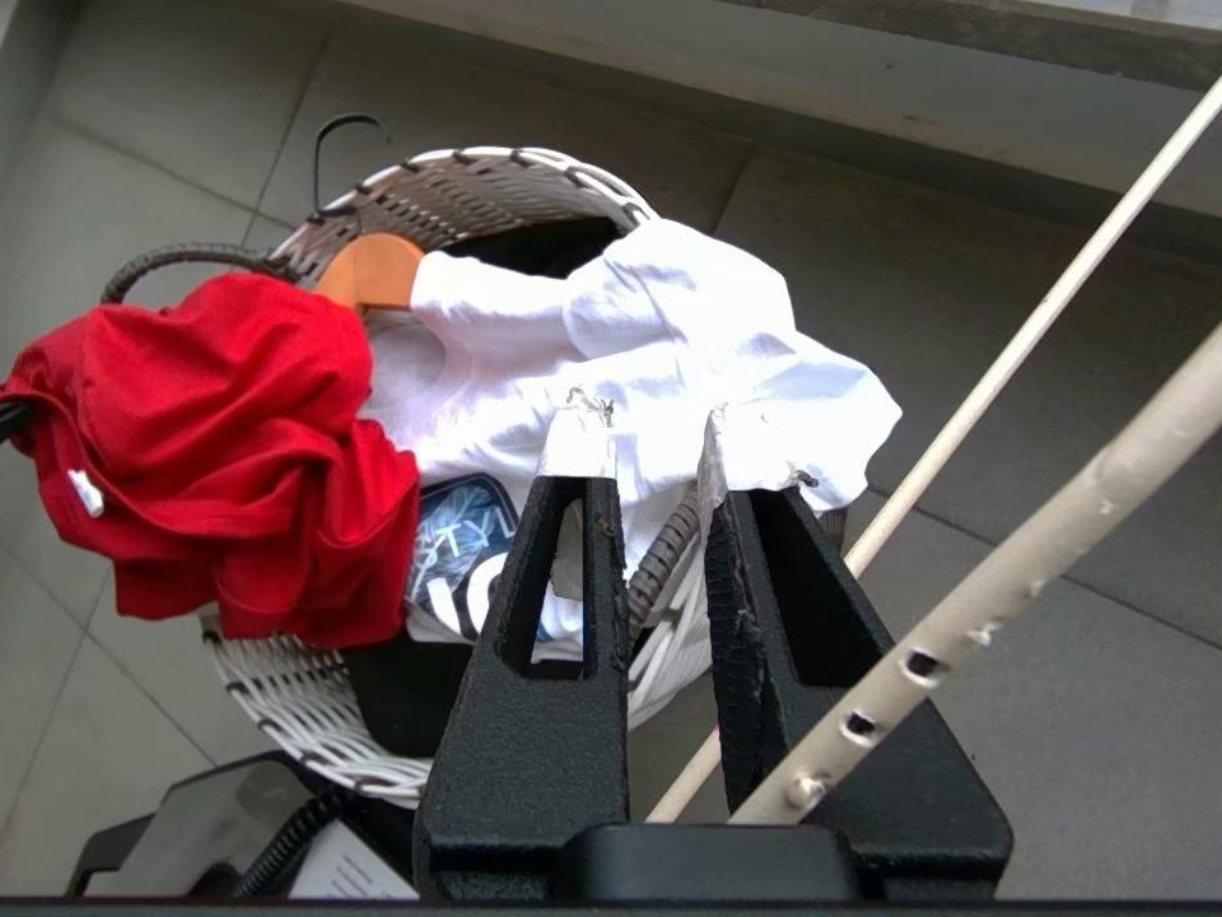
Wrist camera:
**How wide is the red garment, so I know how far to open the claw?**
160 millimetres

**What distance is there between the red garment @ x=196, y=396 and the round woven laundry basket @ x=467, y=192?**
183 millimetres

